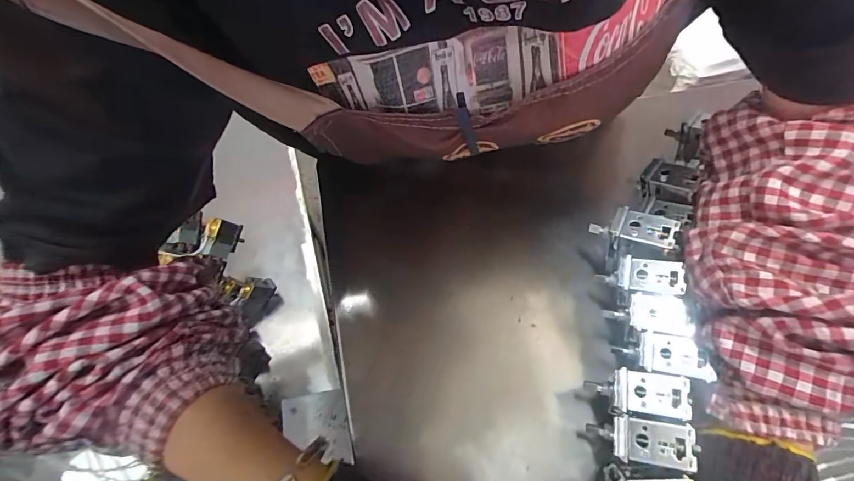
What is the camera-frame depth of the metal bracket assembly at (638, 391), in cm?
24.8
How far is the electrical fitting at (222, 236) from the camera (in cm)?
55.9
